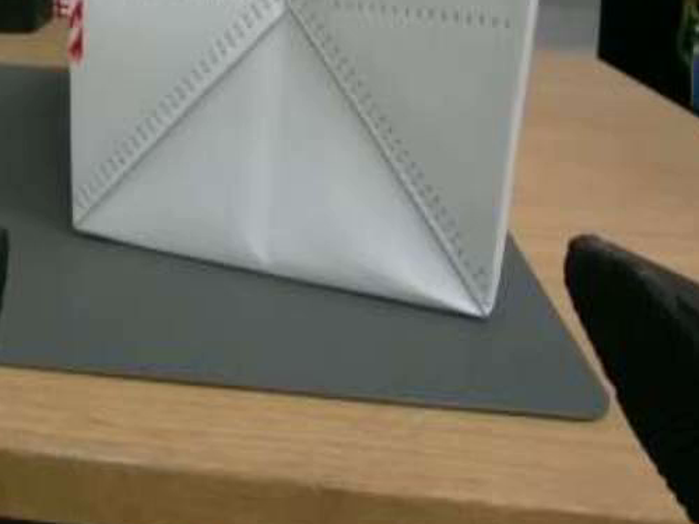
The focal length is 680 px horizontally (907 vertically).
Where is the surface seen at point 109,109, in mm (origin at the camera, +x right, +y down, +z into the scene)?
(-107, -51, 289)

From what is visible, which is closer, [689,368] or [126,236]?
[689,368]

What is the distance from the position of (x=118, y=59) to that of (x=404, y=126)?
12.5cm

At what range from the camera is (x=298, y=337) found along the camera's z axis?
0.836ft

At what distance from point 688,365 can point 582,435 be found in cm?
13.6

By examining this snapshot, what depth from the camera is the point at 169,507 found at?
19.3cm

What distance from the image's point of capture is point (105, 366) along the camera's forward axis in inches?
8.78

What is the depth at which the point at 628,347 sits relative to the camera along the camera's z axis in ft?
0.370

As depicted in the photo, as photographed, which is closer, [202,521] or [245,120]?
[202,521]

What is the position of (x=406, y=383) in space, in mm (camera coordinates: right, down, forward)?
(18, 31, 238)

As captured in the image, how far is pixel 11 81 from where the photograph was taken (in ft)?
1.669

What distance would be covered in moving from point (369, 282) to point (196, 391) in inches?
3.61

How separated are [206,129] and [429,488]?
0.151 metres

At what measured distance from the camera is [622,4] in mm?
1738

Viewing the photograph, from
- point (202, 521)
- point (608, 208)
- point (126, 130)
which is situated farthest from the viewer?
point (608, 208)

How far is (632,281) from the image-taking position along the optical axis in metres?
0.111

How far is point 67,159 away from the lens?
382 millimetres

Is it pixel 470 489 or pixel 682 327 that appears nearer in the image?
pixel 682 327

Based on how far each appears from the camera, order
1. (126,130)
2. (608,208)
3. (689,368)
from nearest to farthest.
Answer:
(689,368) → (126,130) → (608,208)

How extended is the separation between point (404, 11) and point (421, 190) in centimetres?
5.3

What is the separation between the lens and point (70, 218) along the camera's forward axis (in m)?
0.316

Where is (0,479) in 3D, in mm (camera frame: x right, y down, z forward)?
(-103, 49, 188)

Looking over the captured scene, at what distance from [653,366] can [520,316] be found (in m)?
0.181
